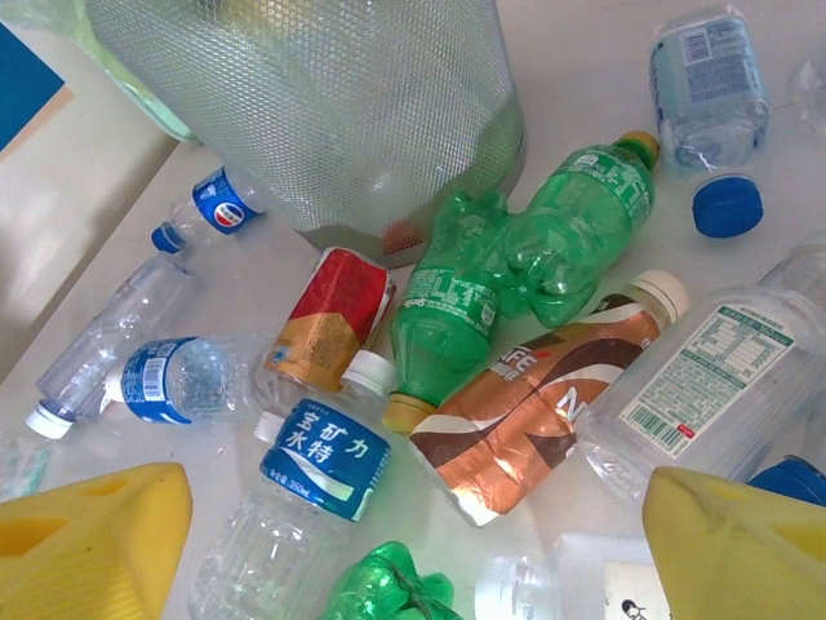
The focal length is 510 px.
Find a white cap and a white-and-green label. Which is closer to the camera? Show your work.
White cap: at (371, 371), depth ≈ 29.7 cm
White-and-green label: at (741, 341), depth ≈ 20.3 cm
Compare the depths: 20.3 < 29.7
Answer: white-and-green label
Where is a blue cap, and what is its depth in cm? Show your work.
Position in the image: (727, 203)
Opposite edges: (721, 178), (733, 236)
Size in pixels = √((733 − 721)² + (236 − 178)²) = 59 px
Real size ≈ 3.3 cm
Depth = focal length × real size ÷ size in pixels = 510 × 3.3 ÷ 59 = 28.5 cm
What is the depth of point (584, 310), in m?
0.29
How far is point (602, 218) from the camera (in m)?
0.27
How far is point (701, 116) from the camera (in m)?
0.28
